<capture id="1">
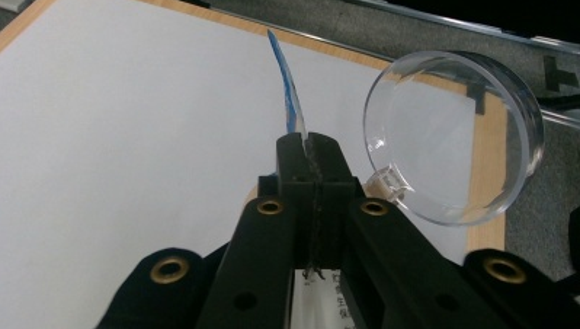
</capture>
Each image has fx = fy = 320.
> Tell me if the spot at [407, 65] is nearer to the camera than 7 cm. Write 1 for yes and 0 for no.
0
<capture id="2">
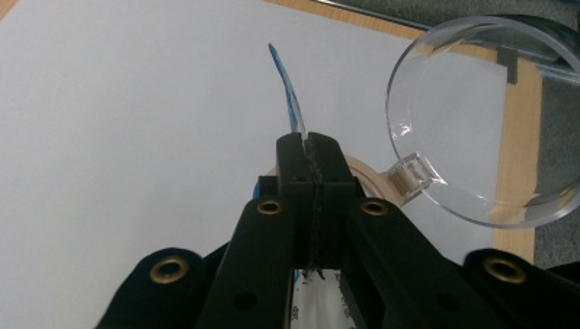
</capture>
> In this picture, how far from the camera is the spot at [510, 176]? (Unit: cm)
27.5
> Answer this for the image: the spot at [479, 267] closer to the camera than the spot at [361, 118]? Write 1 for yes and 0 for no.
1
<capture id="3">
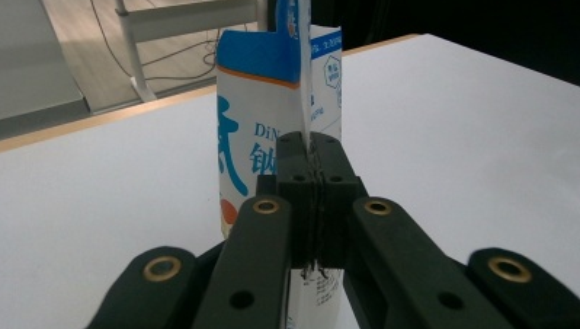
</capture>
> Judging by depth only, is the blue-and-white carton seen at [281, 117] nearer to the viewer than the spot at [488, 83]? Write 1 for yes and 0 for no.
1
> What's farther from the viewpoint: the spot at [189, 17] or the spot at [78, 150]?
spot at [189, 17]
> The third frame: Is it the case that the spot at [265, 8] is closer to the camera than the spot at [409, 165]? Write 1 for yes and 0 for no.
0
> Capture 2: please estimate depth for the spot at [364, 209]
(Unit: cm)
8.1
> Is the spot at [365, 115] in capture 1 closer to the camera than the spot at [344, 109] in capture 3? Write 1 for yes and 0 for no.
1
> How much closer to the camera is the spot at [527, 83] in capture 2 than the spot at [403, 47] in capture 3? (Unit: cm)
21.9
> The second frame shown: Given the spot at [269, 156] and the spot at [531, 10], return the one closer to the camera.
spot at [269, 156]
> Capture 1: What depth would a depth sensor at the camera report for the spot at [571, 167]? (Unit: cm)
104.4
